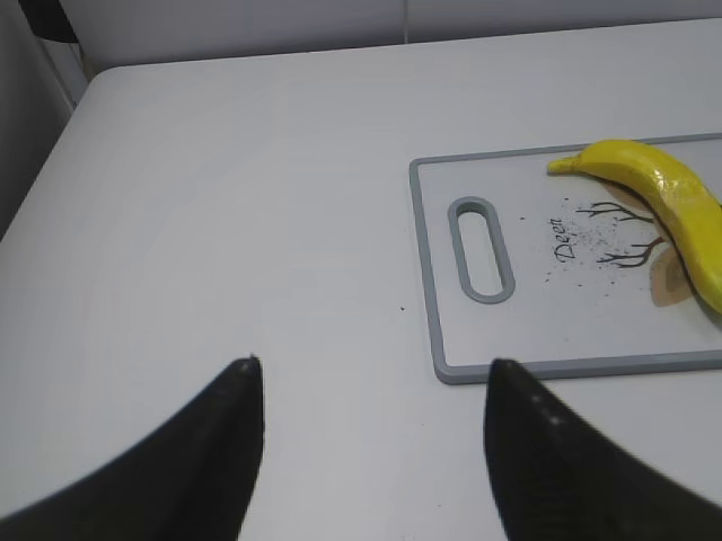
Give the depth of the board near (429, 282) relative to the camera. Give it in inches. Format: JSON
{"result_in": 16.6}
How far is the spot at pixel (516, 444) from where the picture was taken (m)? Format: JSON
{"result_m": 0.111}
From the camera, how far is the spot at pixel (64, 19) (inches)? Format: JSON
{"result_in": 25.5}
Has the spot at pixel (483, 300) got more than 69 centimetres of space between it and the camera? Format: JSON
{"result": false}
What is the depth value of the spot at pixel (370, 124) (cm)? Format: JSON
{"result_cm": 56.2}
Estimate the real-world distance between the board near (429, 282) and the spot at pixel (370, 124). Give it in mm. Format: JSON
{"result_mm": 211}
